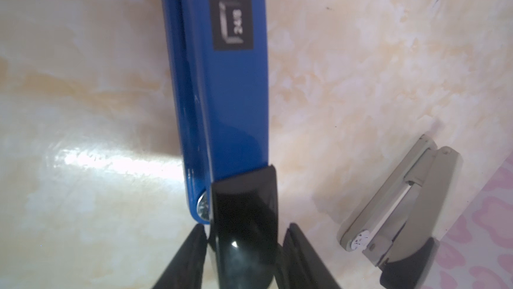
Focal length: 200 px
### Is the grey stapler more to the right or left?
Right.

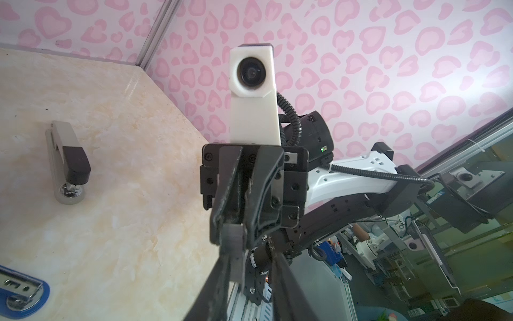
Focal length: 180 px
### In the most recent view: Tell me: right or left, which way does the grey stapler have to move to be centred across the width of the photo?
Right.

